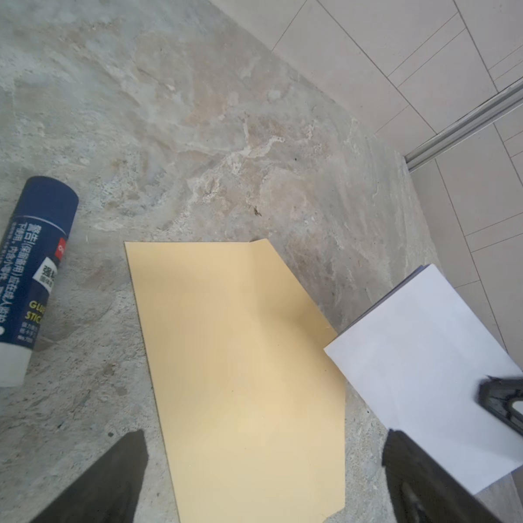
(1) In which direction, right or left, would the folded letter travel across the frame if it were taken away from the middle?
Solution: right
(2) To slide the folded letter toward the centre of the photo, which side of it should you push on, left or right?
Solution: right
